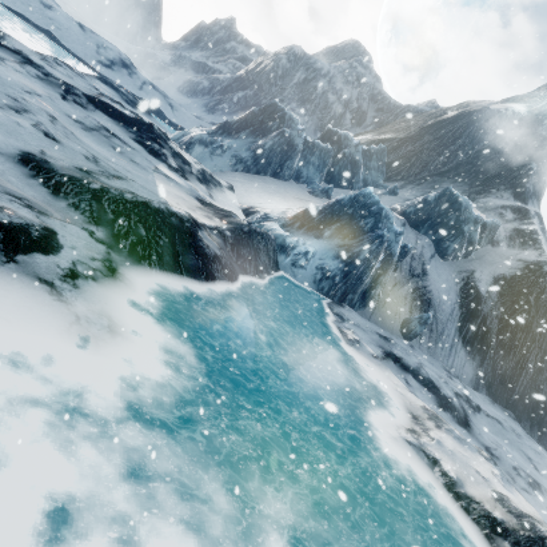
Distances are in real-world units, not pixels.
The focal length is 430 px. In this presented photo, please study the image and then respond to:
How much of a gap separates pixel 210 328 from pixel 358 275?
45.8ft

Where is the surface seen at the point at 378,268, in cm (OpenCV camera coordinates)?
(614, -27, 2412)

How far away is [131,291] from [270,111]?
30.1m

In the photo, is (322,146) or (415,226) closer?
(415,226)

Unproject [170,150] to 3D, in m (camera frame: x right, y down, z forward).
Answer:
(-5.15, -6.34, 23.26)

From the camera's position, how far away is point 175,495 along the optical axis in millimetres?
5633

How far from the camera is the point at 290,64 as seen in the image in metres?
78.4

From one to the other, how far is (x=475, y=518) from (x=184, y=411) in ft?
25.3

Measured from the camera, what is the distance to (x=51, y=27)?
151 feet

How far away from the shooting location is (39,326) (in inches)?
263

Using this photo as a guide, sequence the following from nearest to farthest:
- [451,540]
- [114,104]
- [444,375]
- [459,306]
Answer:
[451,540] → [444,375] → [114,104] → [459,306]

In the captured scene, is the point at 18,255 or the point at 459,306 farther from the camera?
the point at 459,306

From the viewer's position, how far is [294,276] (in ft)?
67.4

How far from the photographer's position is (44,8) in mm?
46687

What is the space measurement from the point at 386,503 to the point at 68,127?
53.3 ft

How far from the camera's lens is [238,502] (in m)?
6.14

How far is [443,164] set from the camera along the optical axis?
4337cm

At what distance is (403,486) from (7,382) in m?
8.11

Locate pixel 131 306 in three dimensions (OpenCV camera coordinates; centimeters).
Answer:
(-273, 66, 885)

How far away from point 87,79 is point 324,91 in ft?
186

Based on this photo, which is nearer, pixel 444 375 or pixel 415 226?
pixel 444 375

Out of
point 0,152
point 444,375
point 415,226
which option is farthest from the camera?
point 415,226

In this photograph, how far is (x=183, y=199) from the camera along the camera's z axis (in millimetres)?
17766
